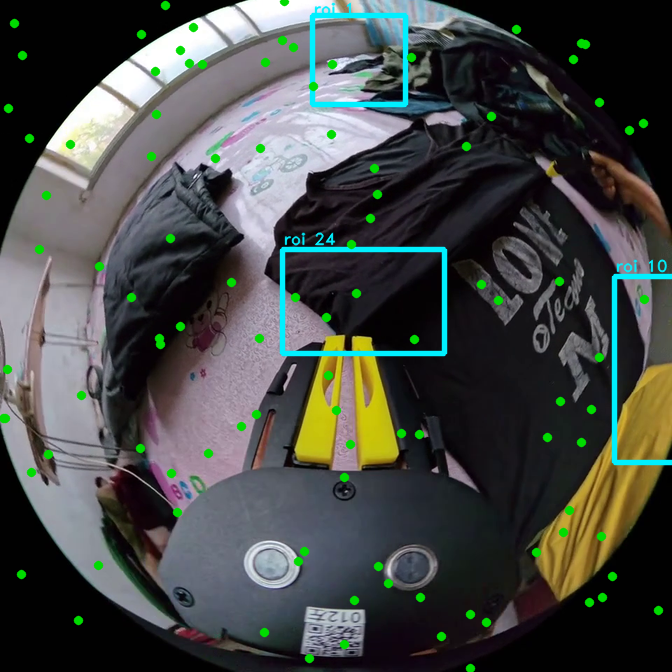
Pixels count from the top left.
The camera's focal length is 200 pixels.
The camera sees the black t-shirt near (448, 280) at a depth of 216 millimetres.
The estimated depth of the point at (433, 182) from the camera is 219 millimetres.
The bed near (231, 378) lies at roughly 274 millimetres from the camera.
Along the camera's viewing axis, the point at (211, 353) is 290 millimetres out.
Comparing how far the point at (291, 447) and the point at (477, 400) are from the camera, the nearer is the point at (291, 447).
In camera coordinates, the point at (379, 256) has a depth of 237 millimetres.
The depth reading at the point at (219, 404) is 277 millimetres.
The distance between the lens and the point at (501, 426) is 179 millimetres.
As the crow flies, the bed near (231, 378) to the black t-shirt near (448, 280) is 335 millimetres.
